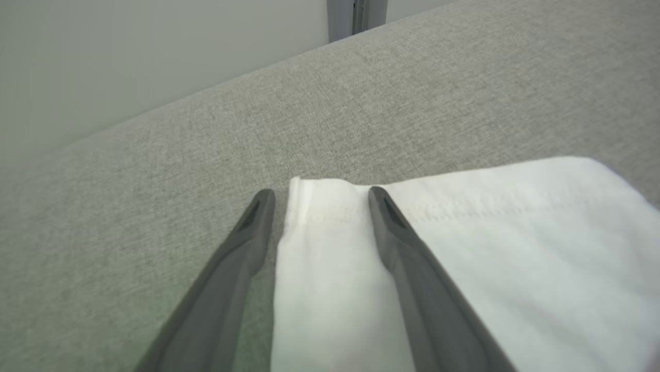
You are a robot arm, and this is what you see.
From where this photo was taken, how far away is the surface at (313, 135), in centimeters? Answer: 10.9 centimeters.
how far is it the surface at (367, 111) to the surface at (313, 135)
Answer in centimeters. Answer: 2.7 centimeters.
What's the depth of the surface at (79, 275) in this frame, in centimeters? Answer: 8.9 centimeters.
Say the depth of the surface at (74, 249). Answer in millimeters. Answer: 94 millimeters.
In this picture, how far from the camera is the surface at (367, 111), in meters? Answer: 0.111 meters.
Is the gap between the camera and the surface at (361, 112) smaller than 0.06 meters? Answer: No.
